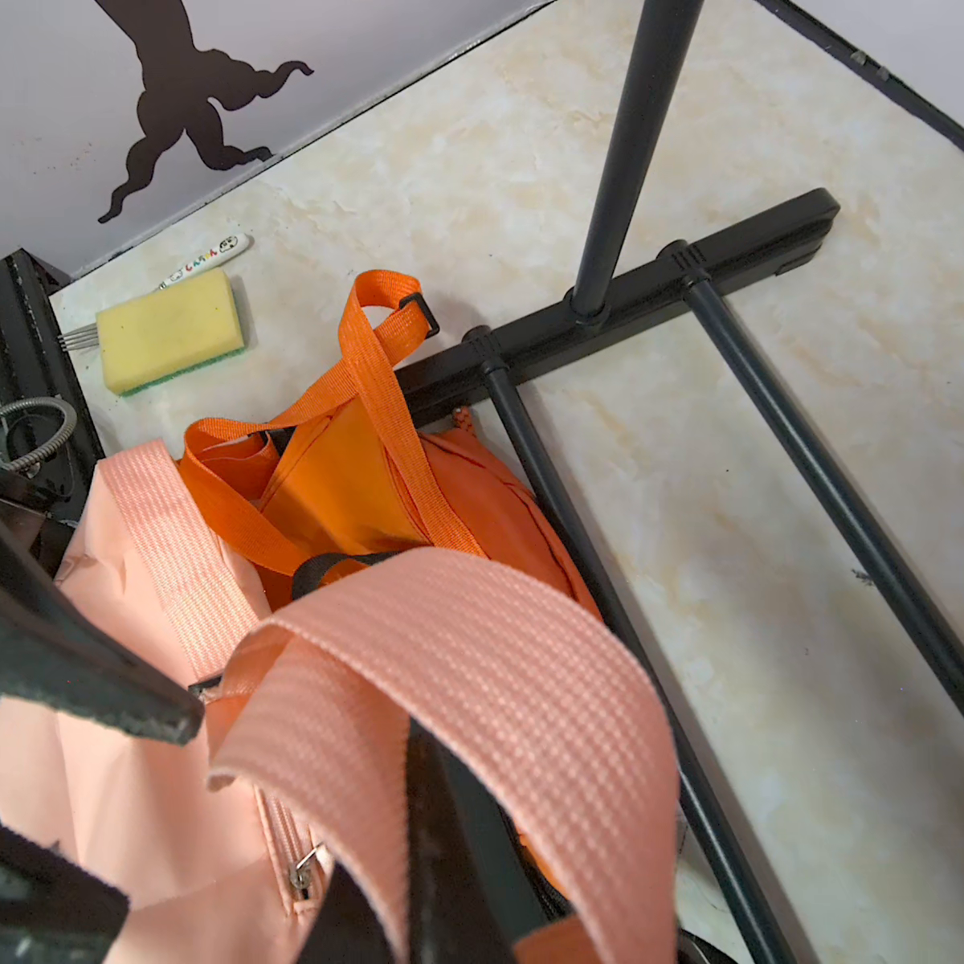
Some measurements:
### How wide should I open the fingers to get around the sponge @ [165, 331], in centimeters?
7.6cm

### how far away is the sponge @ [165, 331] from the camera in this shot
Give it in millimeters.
449mm

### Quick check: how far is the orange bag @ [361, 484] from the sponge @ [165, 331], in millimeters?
232mm

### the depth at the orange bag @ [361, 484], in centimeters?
34.3cm

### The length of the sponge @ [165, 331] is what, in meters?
0.121m

